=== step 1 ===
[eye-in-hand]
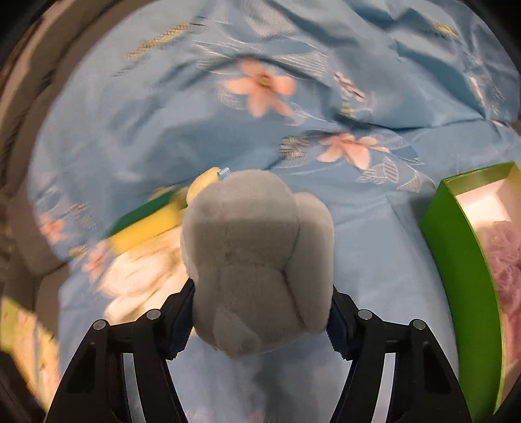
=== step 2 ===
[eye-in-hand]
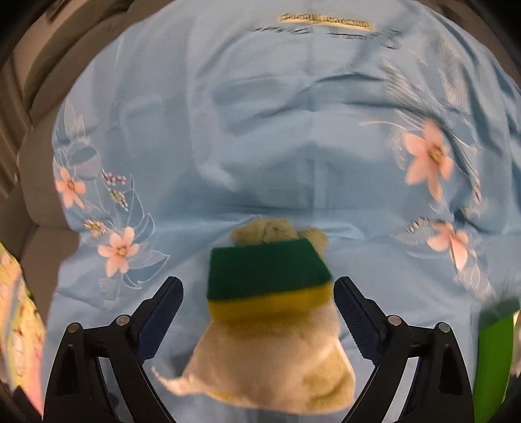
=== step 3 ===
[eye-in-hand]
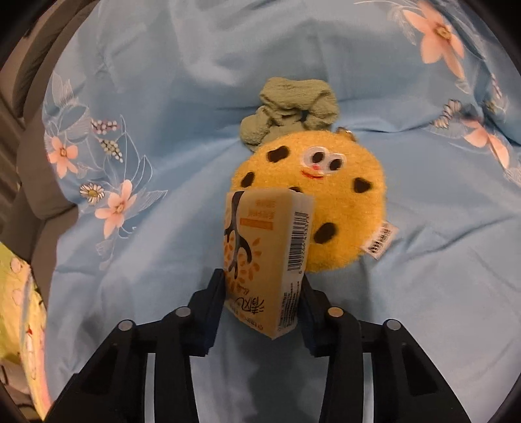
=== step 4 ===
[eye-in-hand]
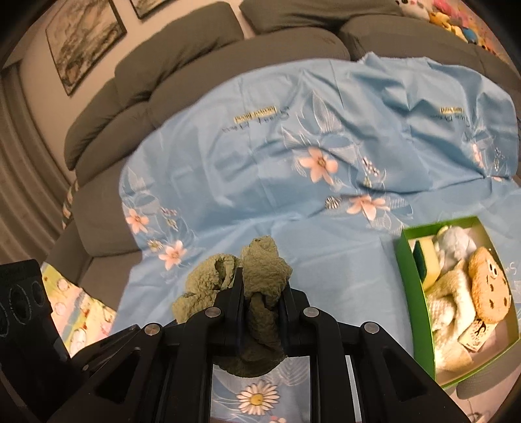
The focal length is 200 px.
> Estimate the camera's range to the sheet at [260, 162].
450 millimetres.
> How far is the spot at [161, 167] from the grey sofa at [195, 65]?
365 millimetres.
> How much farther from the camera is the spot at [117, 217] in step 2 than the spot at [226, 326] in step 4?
246 millimetres.
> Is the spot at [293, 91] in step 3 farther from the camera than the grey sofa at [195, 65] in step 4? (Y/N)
N.
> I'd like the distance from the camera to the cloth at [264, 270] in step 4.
100 millimetres.
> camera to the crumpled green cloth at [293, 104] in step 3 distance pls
162 millimetres.
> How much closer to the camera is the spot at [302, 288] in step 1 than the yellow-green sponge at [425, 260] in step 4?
118 millimetres.
